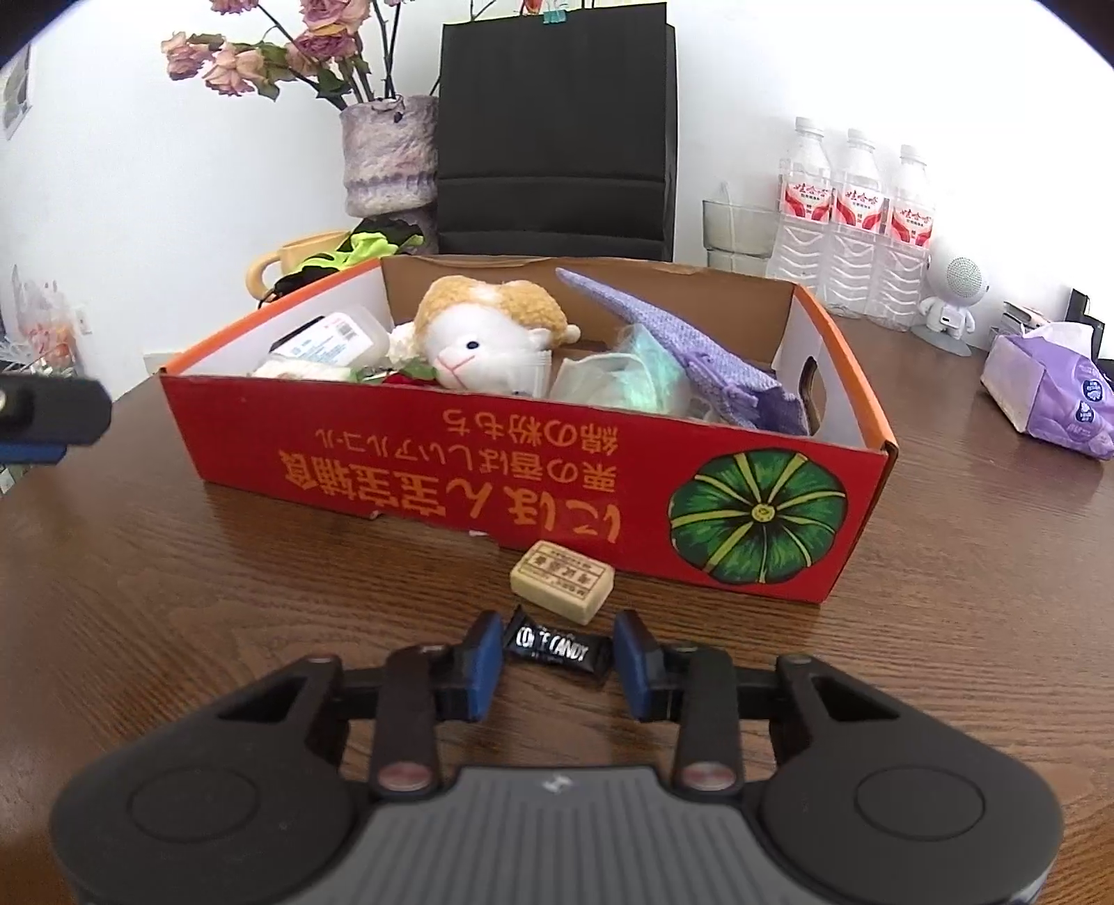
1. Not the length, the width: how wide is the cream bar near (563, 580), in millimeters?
~23 mm
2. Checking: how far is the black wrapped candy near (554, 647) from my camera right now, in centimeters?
~16.1 cm
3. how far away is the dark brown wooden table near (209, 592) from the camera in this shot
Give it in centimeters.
~18.3 cm
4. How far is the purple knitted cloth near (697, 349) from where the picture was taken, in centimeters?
~19.6 cm
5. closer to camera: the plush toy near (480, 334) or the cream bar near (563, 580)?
the cream bar
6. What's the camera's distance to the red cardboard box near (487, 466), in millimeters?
~177 mm
